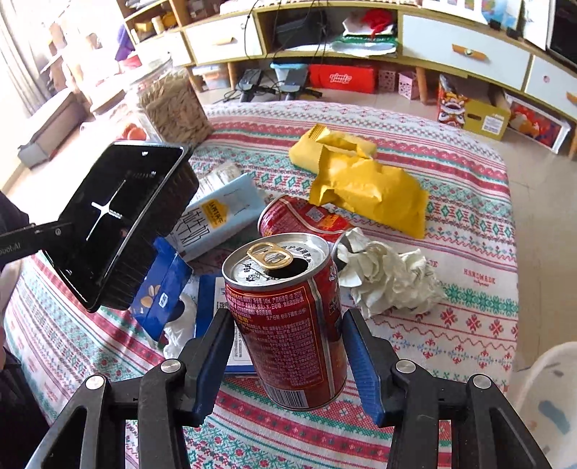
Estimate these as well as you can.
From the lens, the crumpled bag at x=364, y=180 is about 20.9 centimetres away.
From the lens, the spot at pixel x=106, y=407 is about 4.7 centimetres away.
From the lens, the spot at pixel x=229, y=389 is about 17.2 centimetres away.
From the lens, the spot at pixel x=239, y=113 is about 38.2 centimetres away.
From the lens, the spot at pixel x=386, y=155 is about 27.9 centimetres away.
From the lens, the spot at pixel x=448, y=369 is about 15.1 centimetres away.
